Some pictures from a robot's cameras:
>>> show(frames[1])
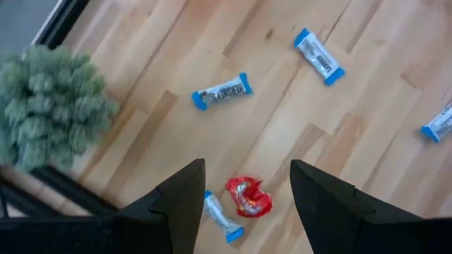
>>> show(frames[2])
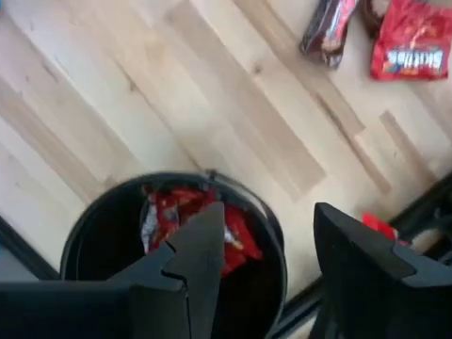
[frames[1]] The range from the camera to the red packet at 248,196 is 34.8 cm.
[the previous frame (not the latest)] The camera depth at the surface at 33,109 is 23.1 cm.
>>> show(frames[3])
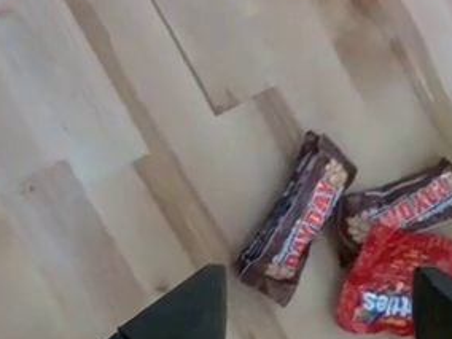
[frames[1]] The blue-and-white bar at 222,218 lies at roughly 34.3 cm from the camera.
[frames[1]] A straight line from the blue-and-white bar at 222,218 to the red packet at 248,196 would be 5.1 cm long.
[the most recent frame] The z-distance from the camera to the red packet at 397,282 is 31.1 cm.
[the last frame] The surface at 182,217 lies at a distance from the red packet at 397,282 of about 13.9 cm.
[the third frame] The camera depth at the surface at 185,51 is 31.8 cm.
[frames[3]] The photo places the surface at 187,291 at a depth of 9.1 cm.
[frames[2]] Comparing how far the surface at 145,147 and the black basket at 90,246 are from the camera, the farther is the surface at 145,147.
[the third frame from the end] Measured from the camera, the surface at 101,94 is 28.6 cm away.
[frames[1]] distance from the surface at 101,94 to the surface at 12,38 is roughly 22.7 cm
